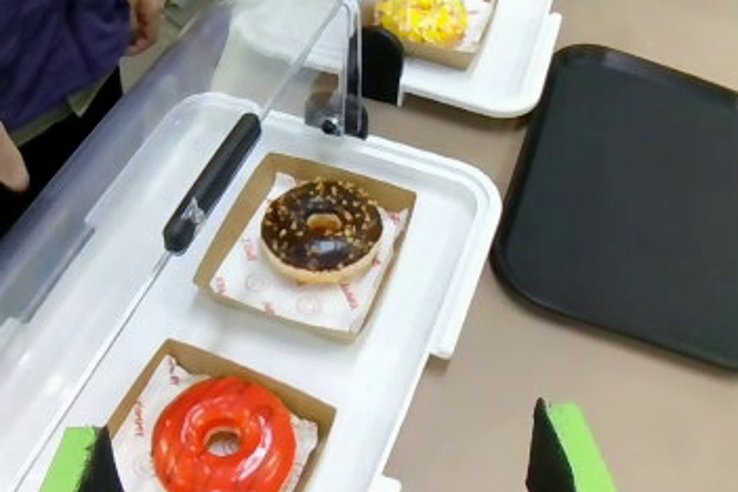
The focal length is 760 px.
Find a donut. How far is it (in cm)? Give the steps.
Pixel: (230, 411)
Endpoints: (152, 446), (295, 446)
Size in pixels = 295 - 152 = 143 px
Actual size ≈ 9.0 cm
Depth = focal length × actual size / size in pixels = 760 × 9.0 / 143 = 47.8 cm
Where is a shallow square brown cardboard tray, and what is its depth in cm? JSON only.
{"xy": [196, 360], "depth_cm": 51.3}
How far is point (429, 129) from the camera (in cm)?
68.5
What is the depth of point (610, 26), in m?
0.785
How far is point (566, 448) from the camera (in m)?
0.117
